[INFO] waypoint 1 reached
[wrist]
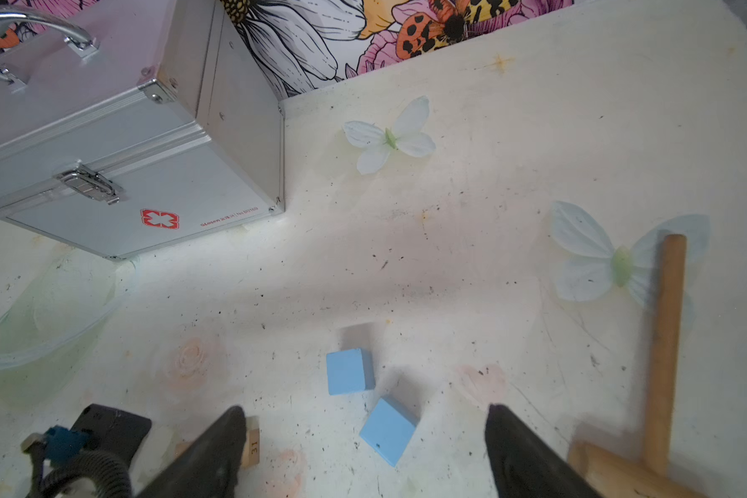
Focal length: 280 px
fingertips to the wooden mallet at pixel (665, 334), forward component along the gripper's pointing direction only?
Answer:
~3.3 inches
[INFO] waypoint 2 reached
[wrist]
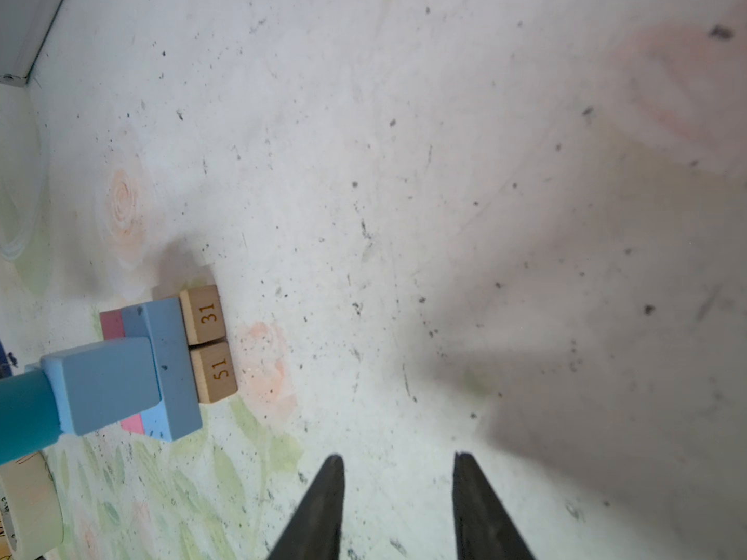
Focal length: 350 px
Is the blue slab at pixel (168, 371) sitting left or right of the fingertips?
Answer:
left
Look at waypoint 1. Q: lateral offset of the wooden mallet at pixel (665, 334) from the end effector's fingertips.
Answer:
right 7.9 inches
